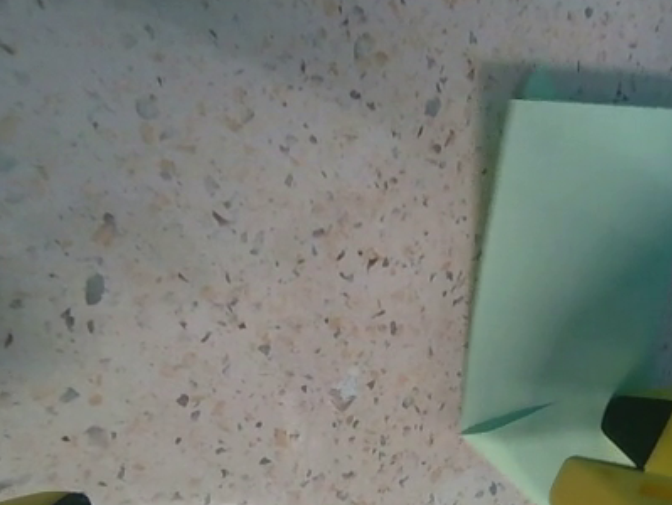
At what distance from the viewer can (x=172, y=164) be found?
12.6cm

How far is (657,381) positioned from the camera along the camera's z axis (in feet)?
0.796

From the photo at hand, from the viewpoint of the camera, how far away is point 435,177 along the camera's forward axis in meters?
0.161

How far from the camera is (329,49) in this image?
13.9 centimetres

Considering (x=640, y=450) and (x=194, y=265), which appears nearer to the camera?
(x=194, y=265)

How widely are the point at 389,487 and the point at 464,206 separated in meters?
0.077

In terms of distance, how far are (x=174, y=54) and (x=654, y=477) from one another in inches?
5.83

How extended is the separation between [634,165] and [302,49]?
126mm

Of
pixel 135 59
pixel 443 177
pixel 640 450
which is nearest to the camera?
pixel 135 59

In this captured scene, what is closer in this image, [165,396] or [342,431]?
[165,396]

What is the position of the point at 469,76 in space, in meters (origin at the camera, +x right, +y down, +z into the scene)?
(0.033, -0.043, 0.161)

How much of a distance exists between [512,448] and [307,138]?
12.0cm

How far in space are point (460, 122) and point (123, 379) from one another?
9.7cm

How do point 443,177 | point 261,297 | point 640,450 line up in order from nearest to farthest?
point 261,297 → point 443,177 → point 640,450

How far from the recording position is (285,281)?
143mm

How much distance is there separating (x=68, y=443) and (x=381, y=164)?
8.6 centimetres

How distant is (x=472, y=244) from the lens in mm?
172

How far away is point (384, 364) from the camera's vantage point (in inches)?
6.42

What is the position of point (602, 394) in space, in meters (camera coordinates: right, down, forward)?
(0.094, 0.050, 0.222)

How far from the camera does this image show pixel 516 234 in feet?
0.595

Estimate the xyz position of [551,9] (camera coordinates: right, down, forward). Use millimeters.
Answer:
(57, -65, 172)

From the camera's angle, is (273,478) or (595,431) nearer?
(273,478)

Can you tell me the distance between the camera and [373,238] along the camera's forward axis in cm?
15.4
